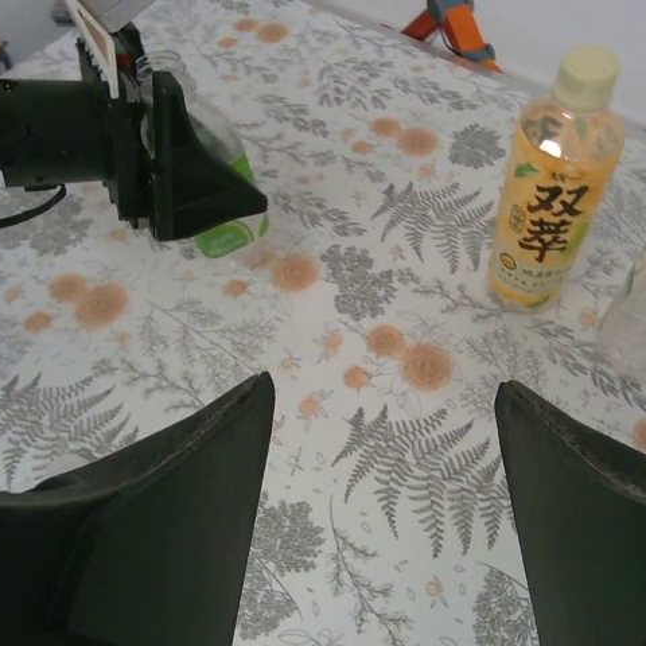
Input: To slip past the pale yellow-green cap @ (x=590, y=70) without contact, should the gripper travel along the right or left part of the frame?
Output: left
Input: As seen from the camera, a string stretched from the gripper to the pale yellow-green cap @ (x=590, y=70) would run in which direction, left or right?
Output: right
